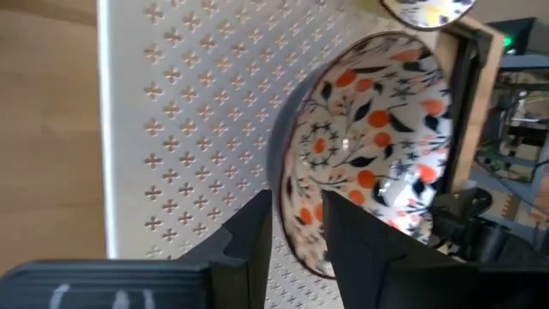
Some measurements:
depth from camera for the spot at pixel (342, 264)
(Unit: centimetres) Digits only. 8.3
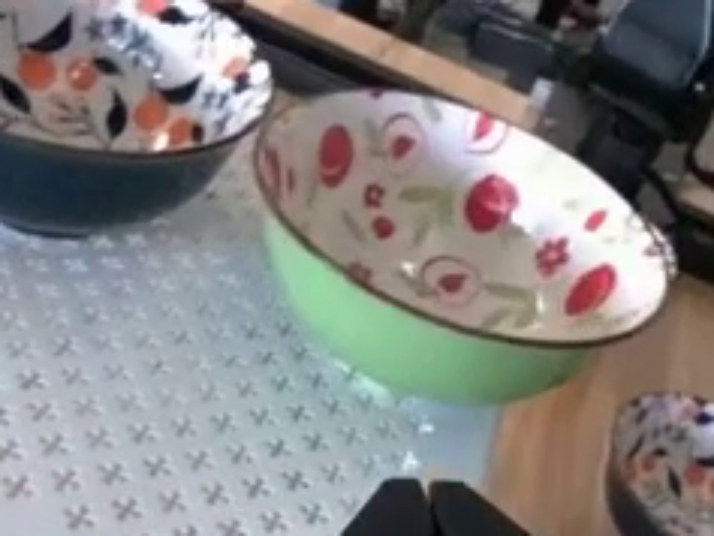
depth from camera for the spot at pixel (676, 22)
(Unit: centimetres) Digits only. 66.6
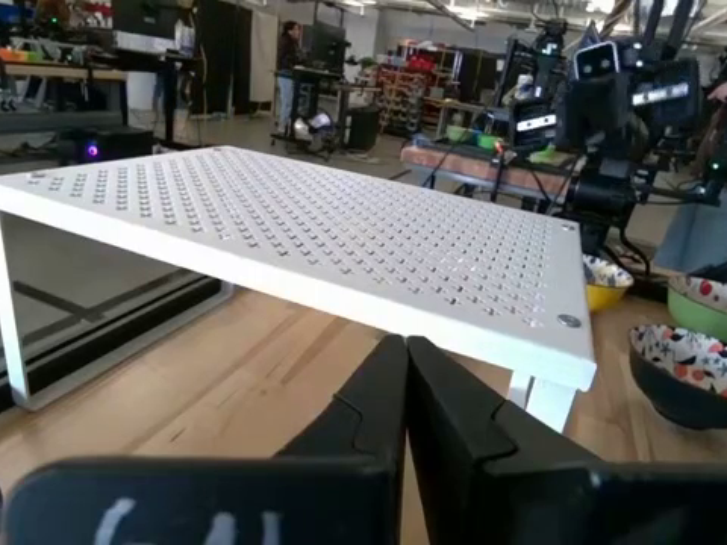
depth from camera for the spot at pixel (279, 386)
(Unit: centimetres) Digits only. 39.4
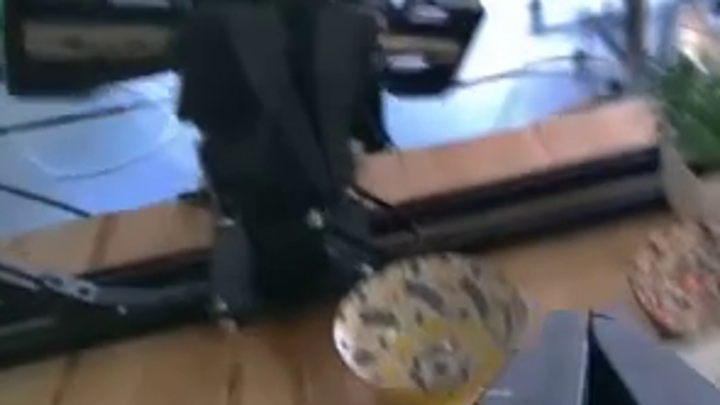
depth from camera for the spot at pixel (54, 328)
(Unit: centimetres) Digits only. 63.8
